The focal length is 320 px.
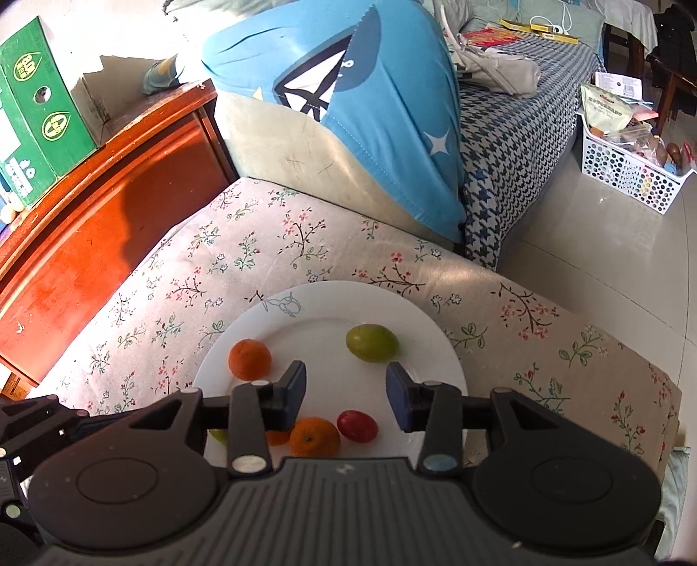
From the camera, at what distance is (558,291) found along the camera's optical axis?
61.6cm

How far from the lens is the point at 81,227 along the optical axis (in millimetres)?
291

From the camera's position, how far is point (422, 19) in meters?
0.156

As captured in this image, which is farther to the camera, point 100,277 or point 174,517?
point 100,277

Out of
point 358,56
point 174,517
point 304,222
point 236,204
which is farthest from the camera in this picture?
point 236,204

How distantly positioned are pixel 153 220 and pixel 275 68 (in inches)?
9.96

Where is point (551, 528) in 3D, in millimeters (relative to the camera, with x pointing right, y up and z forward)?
(33, -38, 33)

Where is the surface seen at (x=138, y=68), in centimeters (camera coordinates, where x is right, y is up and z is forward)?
(-45.4, 49.7, 48.0)

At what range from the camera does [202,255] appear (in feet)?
1.136

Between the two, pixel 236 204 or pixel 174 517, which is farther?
pixel 236 204

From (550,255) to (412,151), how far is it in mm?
646

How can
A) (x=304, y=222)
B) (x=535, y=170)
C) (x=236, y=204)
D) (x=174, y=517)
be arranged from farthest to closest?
1. (x=535, y=170)
2. (x=236, y=204)
3. (x=304, y=222)
4. (x=174, y=517)

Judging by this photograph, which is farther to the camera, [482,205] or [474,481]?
[482,205]

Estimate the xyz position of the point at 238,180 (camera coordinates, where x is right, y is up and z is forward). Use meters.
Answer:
(-0.147, 0.156, 0.419)

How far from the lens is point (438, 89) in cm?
18.8

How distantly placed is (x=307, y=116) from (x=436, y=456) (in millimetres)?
285

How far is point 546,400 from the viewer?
7.08 inches

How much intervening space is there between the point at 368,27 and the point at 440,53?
0.052 metres

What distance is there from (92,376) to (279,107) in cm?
35.6

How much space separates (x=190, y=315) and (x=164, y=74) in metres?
0.413

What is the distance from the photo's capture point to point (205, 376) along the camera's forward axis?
236 millimetres

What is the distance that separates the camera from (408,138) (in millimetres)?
215

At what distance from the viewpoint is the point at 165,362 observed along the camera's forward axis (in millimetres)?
272
